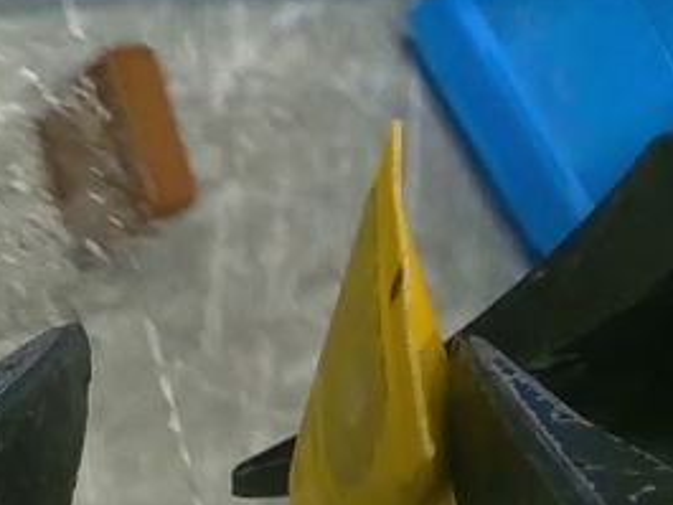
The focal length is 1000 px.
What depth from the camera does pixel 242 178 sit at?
445 millimetres

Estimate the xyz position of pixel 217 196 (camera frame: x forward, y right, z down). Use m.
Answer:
(0.434, -0.052, -0.025)

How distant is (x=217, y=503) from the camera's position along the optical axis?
0.40 meters

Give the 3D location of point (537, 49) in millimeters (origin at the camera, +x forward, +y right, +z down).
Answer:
(582, 117, -119)

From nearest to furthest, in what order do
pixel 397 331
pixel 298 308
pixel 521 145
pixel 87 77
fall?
pixel 397 331, pixel 87 77, pixel 298 308, pixel 521 145

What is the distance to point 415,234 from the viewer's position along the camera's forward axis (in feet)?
1.62

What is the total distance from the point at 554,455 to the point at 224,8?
399mm

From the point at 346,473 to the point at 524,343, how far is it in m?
0.04

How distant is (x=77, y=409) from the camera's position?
144mm

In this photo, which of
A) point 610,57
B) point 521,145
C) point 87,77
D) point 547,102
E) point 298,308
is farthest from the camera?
point 610,57

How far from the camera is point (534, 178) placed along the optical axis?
0.49 meters

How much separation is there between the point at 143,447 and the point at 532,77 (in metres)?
0.32

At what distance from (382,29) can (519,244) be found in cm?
13.5

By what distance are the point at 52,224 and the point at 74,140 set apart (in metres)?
0.06

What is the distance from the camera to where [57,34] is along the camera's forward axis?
41.1 cm

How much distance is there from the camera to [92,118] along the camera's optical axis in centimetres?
33.2

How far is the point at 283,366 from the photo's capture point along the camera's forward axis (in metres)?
0.43

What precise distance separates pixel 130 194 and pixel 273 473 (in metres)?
0.15

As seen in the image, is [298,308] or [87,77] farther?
[298,308]

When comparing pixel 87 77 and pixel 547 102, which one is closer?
pixel 87 77

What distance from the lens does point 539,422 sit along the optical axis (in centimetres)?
10.5

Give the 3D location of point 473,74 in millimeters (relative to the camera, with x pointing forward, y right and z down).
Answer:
(486, 67, -87)
